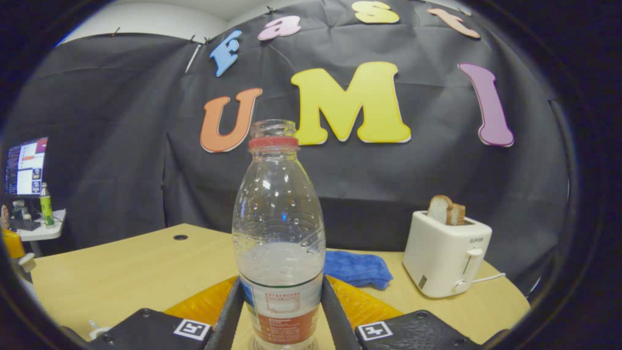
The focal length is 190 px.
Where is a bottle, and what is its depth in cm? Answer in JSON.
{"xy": [276, 215], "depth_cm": 9.7}
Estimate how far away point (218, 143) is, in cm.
72.1
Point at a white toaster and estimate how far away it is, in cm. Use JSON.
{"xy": [444, 247], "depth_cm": 22.9}
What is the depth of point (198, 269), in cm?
40.3
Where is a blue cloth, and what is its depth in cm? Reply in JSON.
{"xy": [360, 270], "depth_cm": 37.1}
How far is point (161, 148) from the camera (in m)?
0.888
